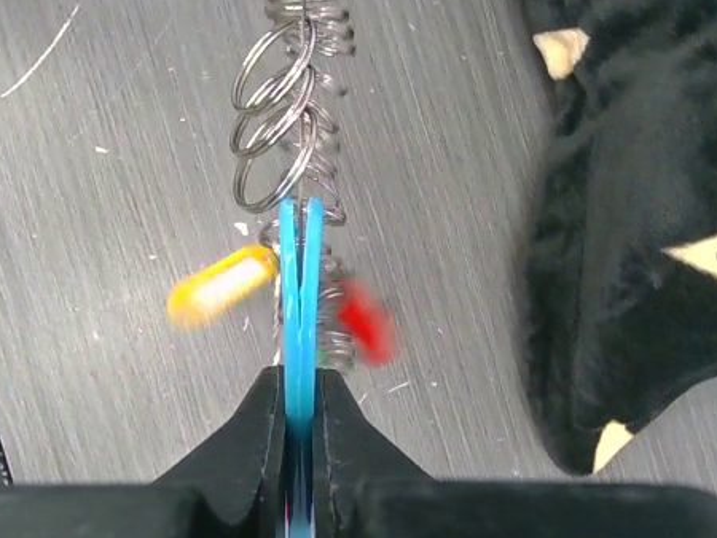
**Question:** please estimate depth for the spot at [472, 66]
Report lengths in centimeters.
**Answer:** 45.8

**Question:** Which is further off, the spot at [646, 23] or the spot at [512, 411]?
**Answer:** spot at [512, 411]

**Question:** What's the length of the vector from the spot at [66, 307] to the spot at [646, 23], in centimeters?
**Answer:** 38.3

